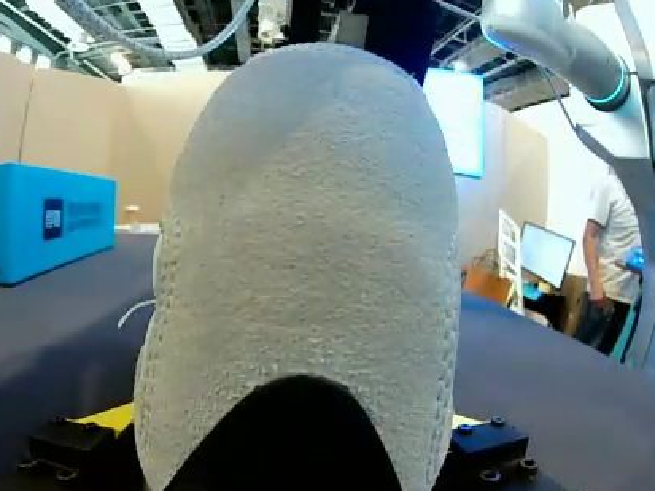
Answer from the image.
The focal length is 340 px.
pixel (528, 288) range from camera: 223 cm
pixel (99, 405) distance from lens: 12 cm
d(pixel (528, 288), pixel (132, 110)): 333 cm
viewer distance to pixel (67, 398): 12 cm
depth to pixel (132, 110): 217 cm
pixel (482, 173) / pixel (85, 248) distance: 191 cm
deeper object, pixel (482, 173) vs pixel (158, 30): Pixel (158, 30)
pixel (85, 248) distance from lens: 45 cm
